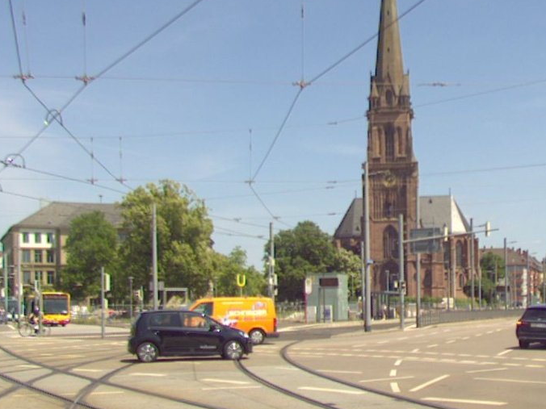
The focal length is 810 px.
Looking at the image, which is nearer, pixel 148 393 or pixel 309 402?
pixel 309 402

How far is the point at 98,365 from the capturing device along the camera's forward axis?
2098 cm

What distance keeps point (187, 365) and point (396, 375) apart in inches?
251

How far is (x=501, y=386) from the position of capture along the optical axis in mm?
13046

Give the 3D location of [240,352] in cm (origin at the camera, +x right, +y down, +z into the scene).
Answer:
(-100, 458, 2545)

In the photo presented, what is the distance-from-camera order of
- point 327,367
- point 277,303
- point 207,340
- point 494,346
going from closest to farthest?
1. point 327,367
2. point 207,340
3. point 494,346
4. point 277,303

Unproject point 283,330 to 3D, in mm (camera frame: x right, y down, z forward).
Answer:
(459, 5103, 33230)

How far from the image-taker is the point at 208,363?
20895mm

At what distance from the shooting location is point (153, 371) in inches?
718

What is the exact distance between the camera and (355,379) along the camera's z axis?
1532 cm

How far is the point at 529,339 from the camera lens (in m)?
24.4

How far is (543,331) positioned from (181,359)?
10.9 m

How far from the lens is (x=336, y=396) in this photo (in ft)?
41.1

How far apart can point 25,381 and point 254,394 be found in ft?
20.2

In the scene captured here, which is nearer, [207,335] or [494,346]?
[207,335]

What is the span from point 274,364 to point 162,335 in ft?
14.4

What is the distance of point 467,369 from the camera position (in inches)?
642

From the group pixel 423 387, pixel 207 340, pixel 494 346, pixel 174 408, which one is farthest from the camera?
pixel 494 346

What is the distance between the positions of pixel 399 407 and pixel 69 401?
5.57 metres

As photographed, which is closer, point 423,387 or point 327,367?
point 423,387

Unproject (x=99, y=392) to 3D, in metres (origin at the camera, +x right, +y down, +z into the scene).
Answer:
(-3.00, 3.21, 14.22)

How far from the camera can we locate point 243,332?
32841 mm

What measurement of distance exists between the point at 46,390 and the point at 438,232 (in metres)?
36.9
